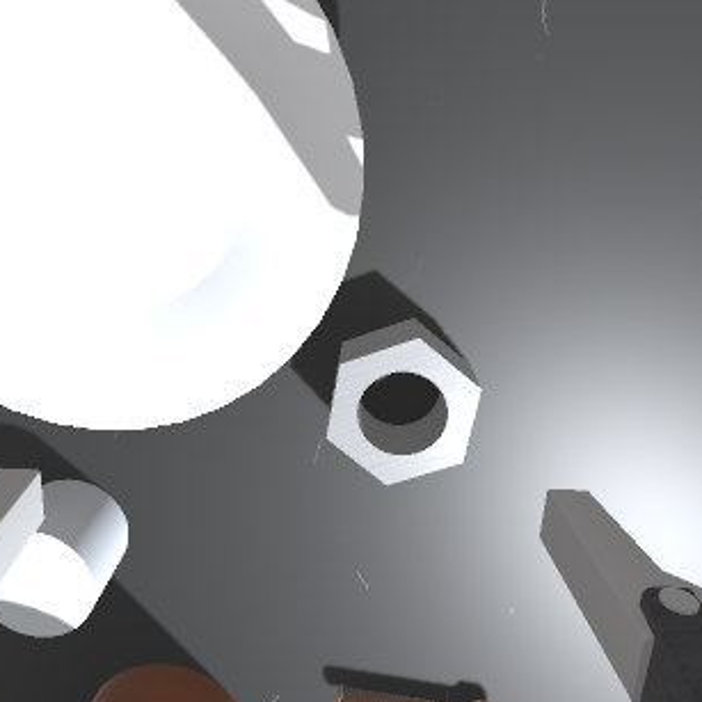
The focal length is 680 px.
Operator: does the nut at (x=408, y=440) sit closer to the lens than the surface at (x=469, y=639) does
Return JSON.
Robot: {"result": true}
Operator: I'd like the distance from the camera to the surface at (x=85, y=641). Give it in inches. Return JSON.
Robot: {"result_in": 9.4}
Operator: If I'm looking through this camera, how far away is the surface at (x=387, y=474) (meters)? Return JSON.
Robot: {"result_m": 0.192}
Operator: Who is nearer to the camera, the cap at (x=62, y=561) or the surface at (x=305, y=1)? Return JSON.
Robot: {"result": "surface at (x=305, y=1)"}
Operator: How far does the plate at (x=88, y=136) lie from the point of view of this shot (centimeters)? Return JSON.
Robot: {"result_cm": 18.1}
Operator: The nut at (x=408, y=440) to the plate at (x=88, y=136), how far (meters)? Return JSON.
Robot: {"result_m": 0.124}
